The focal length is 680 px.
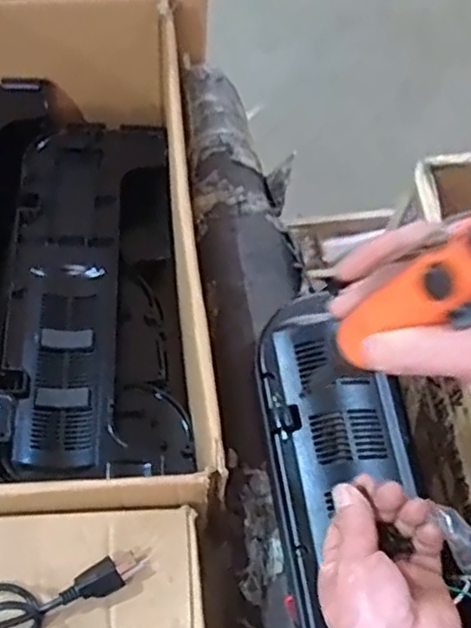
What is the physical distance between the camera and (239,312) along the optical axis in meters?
0.705

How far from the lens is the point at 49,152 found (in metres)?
0.831

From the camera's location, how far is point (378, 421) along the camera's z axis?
600 mm

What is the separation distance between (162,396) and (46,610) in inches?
12.01

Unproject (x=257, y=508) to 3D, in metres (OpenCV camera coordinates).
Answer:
(0.020, 0.175, 0.600)

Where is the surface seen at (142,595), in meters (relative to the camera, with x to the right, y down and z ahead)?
(-0.073, 0.225, 0.511)

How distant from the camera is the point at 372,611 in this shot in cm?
42.4

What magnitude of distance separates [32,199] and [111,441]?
310mm

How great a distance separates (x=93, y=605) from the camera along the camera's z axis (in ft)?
1.657

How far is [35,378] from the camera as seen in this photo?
695mm

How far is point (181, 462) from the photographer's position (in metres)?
0.724

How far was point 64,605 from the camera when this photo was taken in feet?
1.624

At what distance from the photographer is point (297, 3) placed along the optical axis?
2361mm

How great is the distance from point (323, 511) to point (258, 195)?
384 millimetres

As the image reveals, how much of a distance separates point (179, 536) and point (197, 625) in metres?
0.072

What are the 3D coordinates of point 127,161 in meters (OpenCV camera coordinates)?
(-0.134, -0.175, 0.878)
